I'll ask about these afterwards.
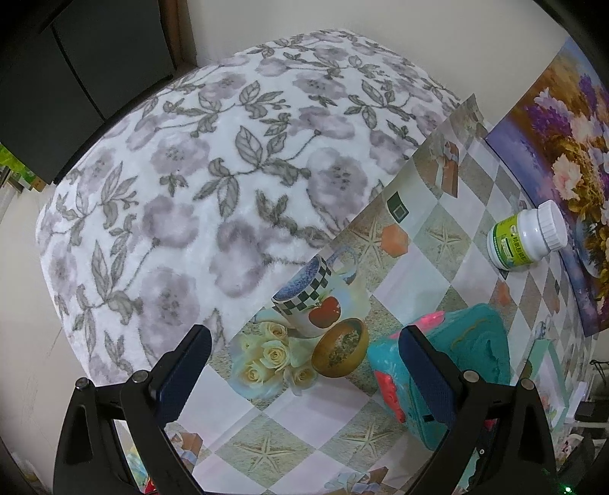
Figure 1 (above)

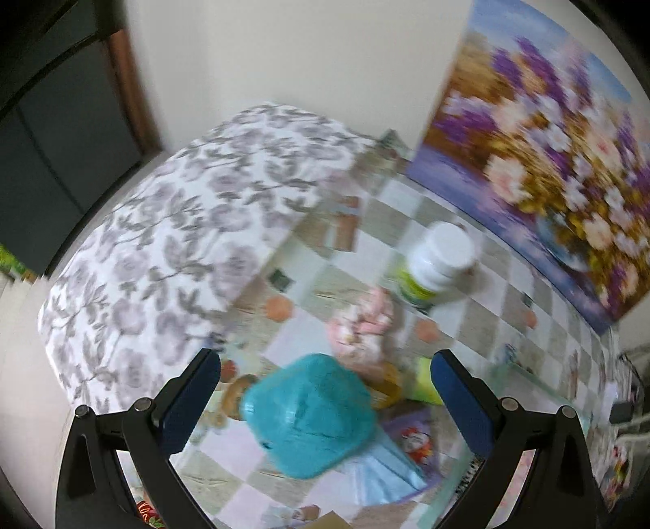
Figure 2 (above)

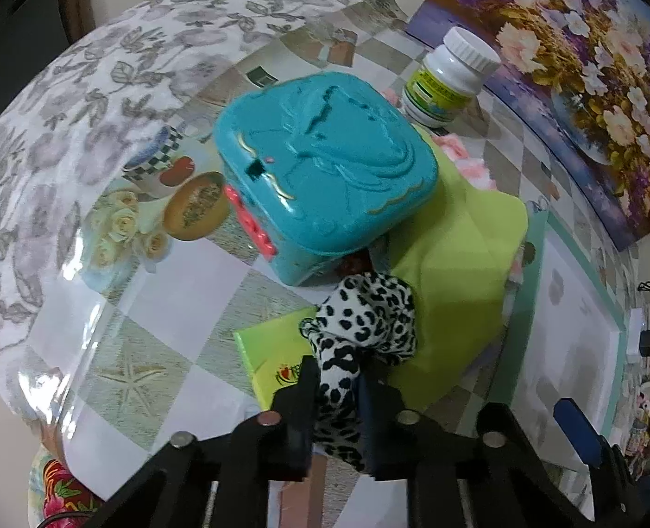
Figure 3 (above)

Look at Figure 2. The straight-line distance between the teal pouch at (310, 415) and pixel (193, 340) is 0.167 m.
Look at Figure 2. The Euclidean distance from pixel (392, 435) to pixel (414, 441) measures 0.025 m.
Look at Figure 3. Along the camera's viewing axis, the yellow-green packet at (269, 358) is 0.129 m out.
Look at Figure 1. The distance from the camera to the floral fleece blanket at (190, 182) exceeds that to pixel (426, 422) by 0.096 m.
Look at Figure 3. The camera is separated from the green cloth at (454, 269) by 0.139 m.
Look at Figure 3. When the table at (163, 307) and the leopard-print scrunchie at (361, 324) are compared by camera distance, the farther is the table.
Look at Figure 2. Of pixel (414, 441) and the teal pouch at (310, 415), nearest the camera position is the teal pouch at (310, 415).
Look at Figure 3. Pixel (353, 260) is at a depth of 0.161 m.
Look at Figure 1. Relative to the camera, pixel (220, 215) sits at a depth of 0.187 m.
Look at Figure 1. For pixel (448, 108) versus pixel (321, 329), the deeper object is pixel (448, 108).
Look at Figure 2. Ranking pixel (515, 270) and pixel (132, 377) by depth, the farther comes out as pixel (515, 270).
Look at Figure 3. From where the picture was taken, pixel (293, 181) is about 0.090 m away.
